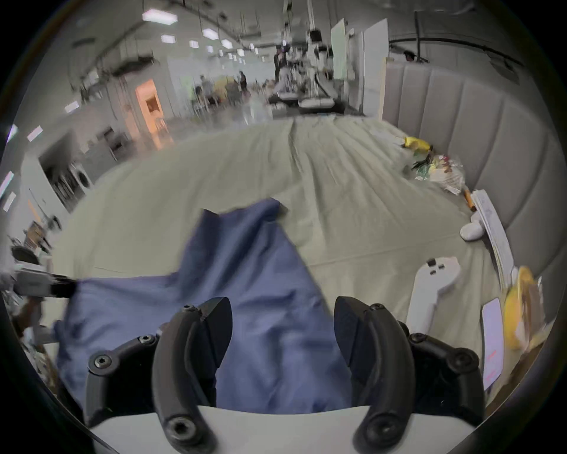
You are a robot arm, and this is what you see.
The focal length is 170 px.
Q1. Say which is more distant from the camera: the spot at (215,339) or the spot at (398,276). Tell me briefly.
A1. My answer is the spot at (398,276).

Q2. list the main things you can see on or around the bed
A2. blue cloth, beige sheet, white handheld device, phone, plastic packaging, grey padded headboard

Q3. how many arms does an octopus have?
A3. An octopus has eight arms.

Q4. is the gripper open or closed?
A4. open

Q5. What's the z-distance of the spot at (242,100) from the camera in cm? Tell me briefly.
A5. Somewhere near 471 centimetres.

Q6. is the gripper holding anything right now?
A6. No, the black fingers are apart with nothing held between them.

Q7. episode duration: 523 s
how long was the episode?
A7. 523 s

